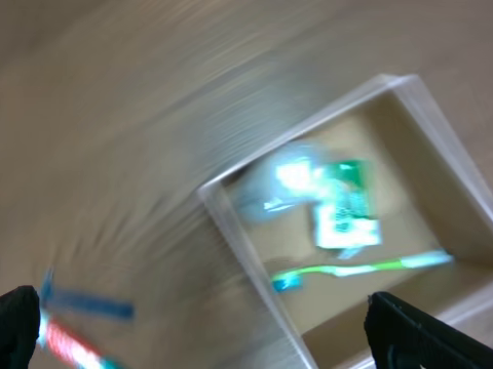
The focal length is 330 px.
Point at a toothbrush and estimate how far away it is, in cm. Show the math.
Pixel: (358, 269)
Edge pixels: (271, 282), (447, 253)
Size in the image = sqrt((447 - 271)^2 + (282 - 253)^2) = 178 px
Actual size ≈ 18.9 cm
Depth = focal length * actual size / size in the image = 330 * 18.9 / 178 = 35.0 cm
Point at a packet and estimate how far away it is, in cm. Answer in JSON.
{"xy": [343, 205], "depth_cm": 36.1}
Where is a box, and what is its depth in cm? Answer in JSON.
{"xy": [229, 221], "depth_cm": 38.6}
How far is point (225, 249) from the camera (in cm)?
38.4
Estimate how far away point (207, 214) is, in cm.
39.1
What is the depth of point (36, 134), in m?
0.427
